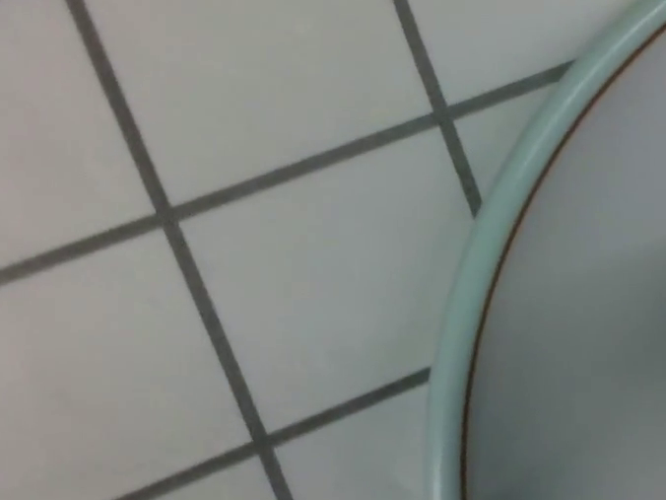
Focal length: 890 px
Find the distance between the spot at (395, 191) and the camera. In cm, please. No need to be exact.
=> 14 cm
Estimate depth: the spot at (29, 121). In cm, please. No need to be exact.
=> 13 cm
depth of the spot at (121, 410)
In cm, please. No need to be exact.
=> 14 cm
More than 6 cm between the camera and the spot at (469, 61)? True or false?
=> True
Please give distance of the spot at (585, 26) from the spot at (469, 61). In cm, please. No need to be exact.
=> 2 cm
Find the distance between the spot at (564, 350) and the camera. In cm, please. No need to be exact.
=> 13 cm
